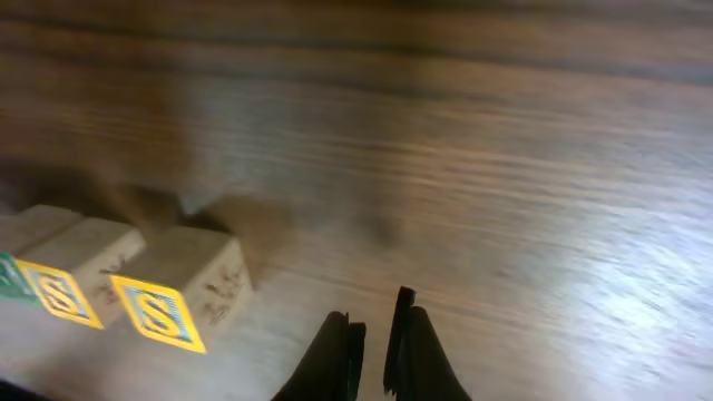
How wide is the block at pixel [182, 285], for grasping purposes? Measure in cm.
4.8 cm
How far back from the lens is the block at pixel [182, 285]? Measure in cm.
11.6 cm
